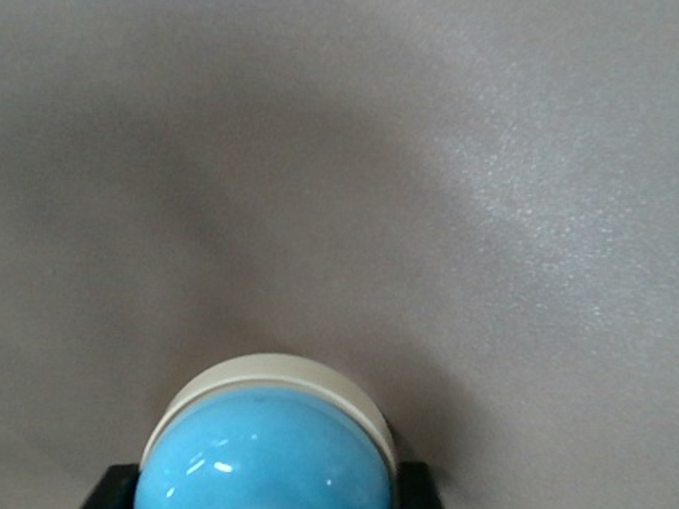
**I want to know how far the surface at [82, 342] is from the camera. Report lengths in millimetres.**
148 mm

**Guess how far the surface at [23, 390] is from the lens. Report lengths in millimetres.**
151 mm

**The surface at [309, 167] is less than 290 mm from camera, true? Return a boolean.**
true

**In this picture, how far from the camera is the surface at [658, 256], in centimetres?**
14.2 cm

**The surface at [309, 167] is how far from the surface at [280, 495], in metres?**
0.069 m

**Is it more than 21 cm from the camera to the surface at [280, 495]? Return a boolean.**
false

